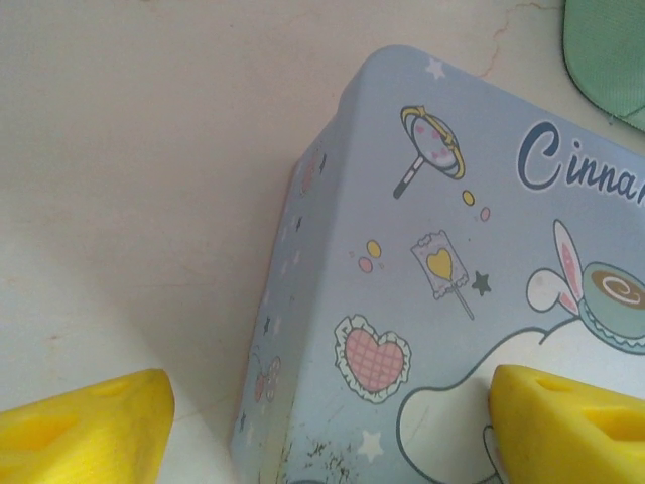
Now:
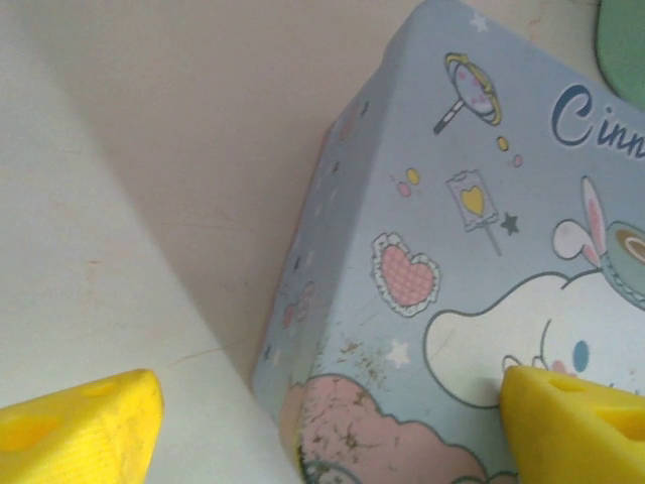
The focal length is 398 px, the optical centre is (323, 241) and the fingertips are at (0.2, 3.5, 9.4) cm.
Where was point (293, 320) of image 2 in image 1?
[264, 396]
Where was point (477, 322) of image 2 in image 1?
[453, 395]
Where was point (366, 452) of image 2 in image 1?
out of view
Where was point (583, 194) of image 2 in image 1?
[556, 239]
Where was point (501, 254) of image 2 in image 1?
[474, 318]
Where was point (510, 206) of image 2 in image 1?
[480, 264]
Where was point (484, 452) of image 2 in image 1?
out of view
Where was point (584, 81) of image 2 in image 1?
[549, 116]
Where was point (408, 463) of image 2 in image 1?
out of view
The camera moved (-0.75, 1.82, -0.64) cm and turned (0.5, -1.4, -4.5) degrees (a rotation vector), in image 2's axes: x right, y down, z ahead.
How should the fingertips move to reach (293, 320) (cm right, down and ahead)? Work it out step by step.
Same point in image 1: (264, 396)
Lens distortion: small
With the camera's turn undone = (264, 396) rotated by (-0.5, 1.4, 4.5) degrees = (262, 395)
Shift in y = 395 - 320 = 75 px
Pixels from centre = 395 - 241 = 154 px
Depth = (focal length * move down - pixels from centre * move ahead) / shift = (398 * 1.82 - 154 * (-0.64)) / 75 = (724.36 - (-98.56)) / 75 = 822.92 / 75 = 11.0 cm
Right of the camera = (x - centre x) * depth / focal length = (293 - 323) * 11.0 / 398 = -0.8 cm
Down from the camera = (y - centre y) * depth / focal length = (320 - 241) * 11.0 / 398 = 2.2 cm
From the fingertips = (right, down, depth) - fingertips = (-0.8, 2.2, 11.0) - (0.2, 3.5, 9.4) = (-1.0, -1.3, 1.6) cm
Between the fingers? no
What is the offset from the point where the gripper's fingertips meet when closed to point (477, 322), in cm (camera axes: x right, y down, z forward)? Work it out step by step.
Same point in image 1: (453, 395)
Lens distortion: small
With the camera's turn undone = (453, 395) rotated by (-0.5, 1.4, 4.5) degrees = (452, 410)
Shift in y = 410 - 322 = 88 px
Pixels from centre = 410 - 241 = 169 px
Depth = (focal length * move down - pixels from centre * move ahead) / shift = (398 * 1.82 - 169 * (-0.64)) / 88 = (724.36 - (-108.16)) / 88 = 832.52 / 88 = 9.5 cm
Right of the camera = (x - centre x) * depth / focal length = (477 - 323) * 9.5 / 398 = 3.7 cm
Down from the camera = (y - centre y) * depth / focal length = (322 - 241) * 9.5 / 398 = 1.9 cm
From the fingertips = (right, down, depth) - fingertips = (3.7, 1.9, 9.5) - (0.2, 3.5, 9.4) = (3.5, -1.6, 0.1) cm
Between the fingers? maybe
